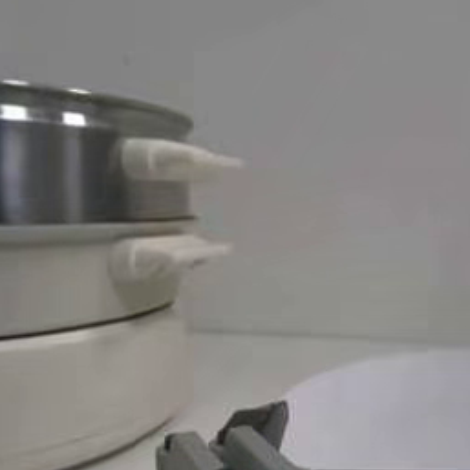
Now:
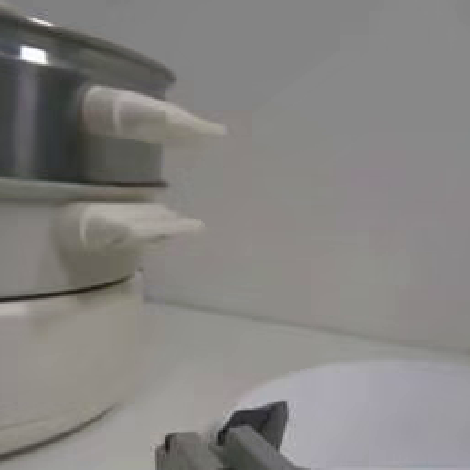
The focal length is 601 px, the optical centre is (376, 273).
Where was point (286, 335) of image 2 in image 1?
[319, 342]
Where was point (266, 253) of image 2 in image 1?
[292, 268]
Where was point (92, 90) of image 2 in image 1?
[127, 142]
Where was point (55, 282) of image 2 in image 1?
[112, 310]
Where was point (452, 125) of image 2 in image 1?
[451, 127]
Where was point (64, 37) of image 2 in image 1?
[98, 101]
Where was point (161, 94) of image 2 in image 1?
[184, 138]
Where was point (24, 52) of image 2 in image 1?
[67, 117]
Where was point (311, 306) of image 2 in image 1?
[340, 313]
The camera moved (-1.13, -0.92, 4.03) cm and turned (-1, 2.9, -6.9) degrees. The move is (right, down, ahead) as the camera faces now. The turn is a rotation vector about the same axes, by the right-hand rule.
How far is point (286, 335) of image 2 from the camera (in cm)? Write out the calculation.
Match in image 1: (319, 342)
Lens distortion: small
Without the rotation = (319, 342) rotated by (1, -2.9, 6.9) degrees = (281, 323)
Parallax in y = 323 − 335 = -12 px
Pixels from centre = 323 − 273 = 50 px
Depth = (focal length × move down − pixels from centre × move ahead) ÷ parallax = (601 × (-0.92) − 50 × 4.03) ÷ (-12) = (-552.92 − 201.5) ÷ (-12) = -754.42 ÷ (-12) = 62.9 cm
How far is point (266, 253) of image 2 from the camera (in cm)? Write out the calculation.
Match in image 1: (292, 268)
Lens distortion: small
Without the rotation = (292, 268) rotated by (1, -2.9, 6.9) degrees = (263, 245)
Parallax in y = 245 − 253 = -8 px, too small to triangulate
Depth ≈ 66.4 cm
